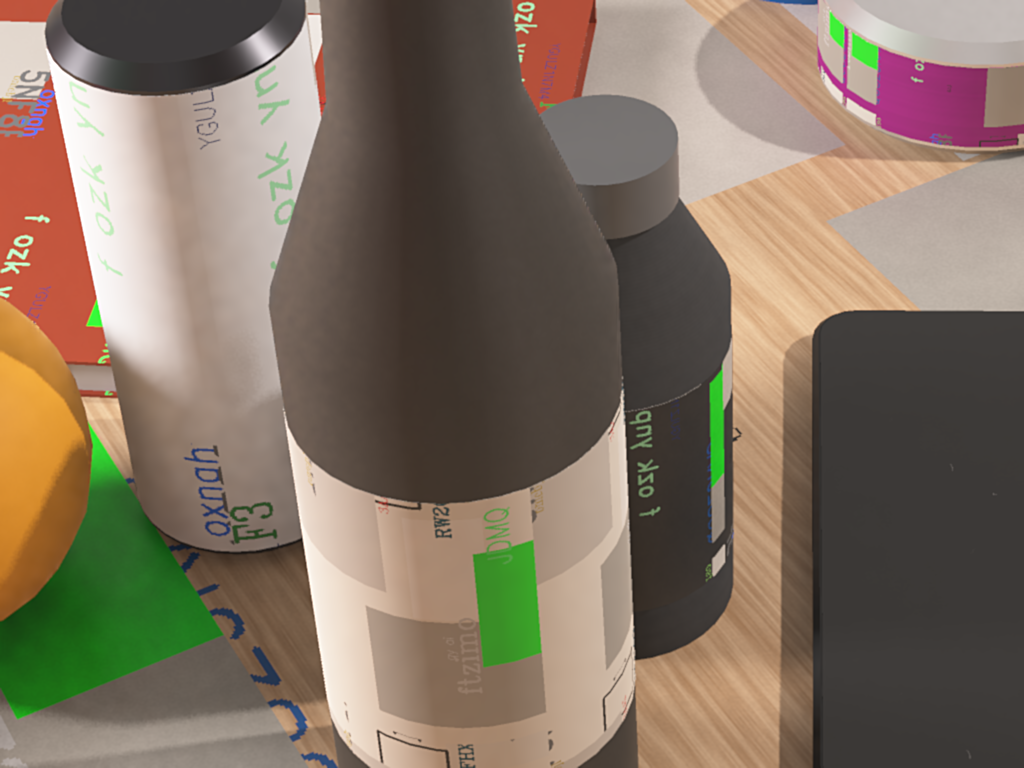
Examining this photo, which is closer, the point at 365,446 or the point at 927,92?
the point at 365,446

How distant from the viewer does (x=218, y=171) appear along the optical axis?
0.541m

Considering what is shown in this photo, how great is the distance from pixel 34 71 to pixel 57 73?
21.5 centimetres

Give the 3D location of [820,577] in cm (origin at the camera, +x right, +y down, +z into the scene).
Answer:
(6.7, 4.2, 58.8)

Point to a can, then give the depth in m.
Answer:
(192,242), 0.552 m

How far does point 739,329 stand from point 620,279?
0.145 metres

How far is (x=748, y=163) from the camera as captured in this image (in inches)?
28.23

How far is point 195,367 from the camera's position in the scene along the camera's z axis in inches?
22.59

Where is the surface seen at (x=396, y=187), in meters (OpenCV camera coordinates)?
(-0.018, -0.031, 0.428)

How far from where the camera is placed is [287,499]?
0.602 meters

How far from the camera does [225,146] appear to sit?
538 millimetres

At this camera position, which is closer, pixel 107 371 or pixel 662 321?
pixel 662 321

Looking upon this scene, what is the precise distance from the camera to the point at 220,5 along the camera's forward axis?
54.2 centimetres

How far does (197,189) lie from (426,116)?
0.431 feet

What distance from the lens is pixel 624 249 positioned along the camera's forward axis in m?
0.523

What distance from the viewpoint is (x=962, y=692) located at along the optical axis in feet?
1.836

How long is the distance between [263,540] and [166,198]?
0.097 metres

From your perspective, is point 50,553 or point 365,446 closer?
point 365,446
